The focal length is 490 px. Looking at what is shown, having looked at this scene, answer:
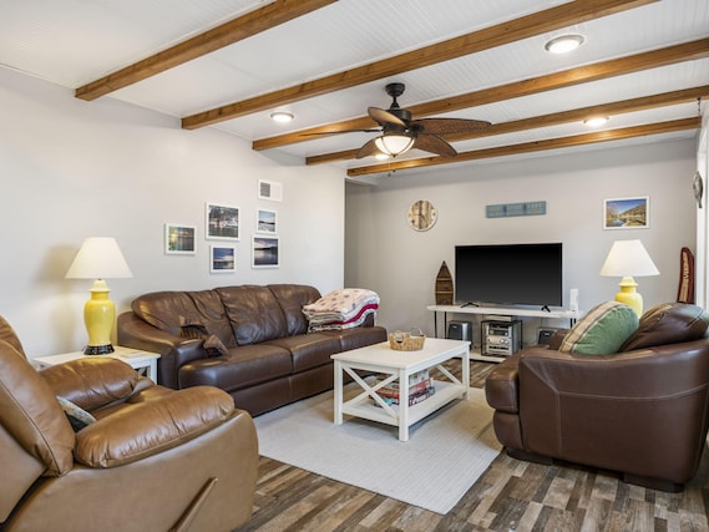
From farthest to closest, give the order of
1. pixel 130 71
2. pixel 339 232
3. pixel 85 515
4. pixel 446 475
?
1. pixel 339 232
2. pixel 130 71
3. pixel 446 475
4. pixel 85 515

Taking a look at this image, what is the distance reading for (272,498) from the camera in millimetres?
2380

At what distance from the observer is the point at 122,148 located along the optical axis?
12.8 ft

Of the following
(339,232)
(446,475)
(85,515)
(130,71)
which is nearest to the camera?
(85,515)

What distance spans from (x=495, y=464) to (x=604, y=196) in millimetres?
4044

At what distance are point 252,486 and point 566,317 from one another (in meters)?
4.33

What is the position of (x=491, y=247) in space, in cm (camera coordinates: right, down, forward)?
(169, -23, 608)

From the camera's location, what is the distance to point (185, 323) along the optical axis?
12.9 ft

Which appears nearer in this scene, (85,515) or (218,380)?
(85,515)

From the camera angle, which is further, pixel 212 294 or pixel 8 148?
pixel 212 294

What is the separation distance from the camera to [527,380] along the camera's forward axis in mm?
2729

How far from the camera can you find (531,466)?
9.10ft

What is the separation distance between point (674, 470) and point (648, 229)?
3.74m

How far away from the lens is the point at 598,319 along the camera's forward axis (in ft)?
8.95

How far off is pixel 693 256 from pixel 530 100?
2709 mm

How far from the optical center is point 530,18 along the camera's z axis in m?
2.54

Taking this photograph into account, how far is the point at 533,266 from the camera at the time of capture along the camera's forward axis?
5.81 meters

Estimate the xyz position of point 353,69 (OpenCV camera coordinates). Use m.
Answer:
(-0.01, -1.31, 3.25)

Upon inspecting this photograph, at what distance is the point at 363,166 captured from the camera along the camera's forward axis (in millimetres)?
6553

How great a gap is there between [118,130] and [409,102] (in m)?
2.37

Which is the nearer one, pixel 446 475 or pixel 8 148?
pixel 446 475

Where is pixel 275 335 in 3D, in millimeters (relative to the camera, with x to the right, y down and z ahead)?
(-746, 661, 4609)

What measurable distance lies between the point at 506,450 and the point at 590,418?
0.60m
